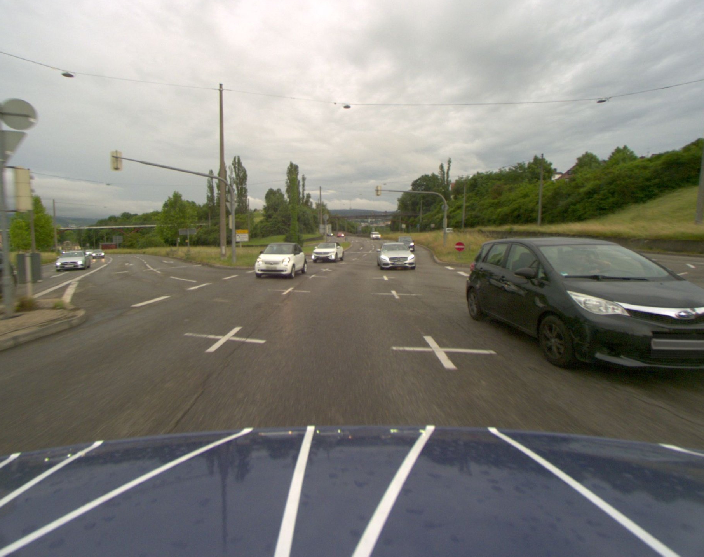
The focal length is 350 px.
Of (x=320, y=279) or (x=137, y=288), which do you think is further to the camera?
(x=320, y=279)

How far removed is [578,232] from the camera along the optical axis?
3928 cm

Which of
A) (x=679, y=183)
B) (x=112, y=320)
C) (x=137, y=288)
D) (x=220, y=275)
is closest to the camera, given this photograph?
(x=112, y=320)

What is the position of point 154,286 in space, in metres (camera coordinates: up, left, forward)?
(-0.31, 7.86, 13.13)

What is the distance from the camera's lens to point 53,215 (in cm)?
6039

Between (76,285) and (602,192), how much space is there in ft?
176

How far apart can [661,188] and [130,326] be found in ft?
171

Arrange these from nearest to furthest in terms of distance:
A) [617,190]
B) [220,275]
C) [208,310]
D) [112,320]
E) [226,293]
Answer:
[112,320]
[208,310]
[226,293]
[220,275]
[617,190]

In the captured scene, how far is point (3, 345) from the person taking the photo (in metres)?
5.04

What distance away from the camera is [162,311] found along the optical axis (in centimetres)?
845

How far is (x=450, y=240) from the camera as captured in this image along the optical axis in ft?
115

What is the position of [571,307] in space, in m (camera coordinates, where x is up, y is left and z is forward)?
(-0.34, -2.67, 4.81)

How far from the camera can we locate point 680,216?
32118 millimetres

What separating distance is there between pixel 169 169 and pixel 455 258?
18493 mm

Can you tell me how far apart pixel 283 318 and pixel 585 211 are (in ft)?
164

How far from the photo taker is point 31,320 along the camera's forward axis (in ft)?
21.6

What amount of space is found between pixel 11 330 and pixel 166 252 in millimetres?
48911

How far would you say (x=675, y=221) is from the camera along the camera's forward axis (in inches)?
1245

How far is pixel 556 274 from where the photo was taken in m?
6.68

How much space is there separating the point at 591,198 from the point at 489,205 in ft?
109

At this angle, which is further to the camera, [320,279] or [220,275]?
[220,275]

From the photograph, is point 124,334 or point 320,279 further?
point 320,279

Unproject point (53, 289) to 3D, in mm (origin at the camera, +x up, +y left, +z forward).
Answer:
(-483, 11764, 12594)
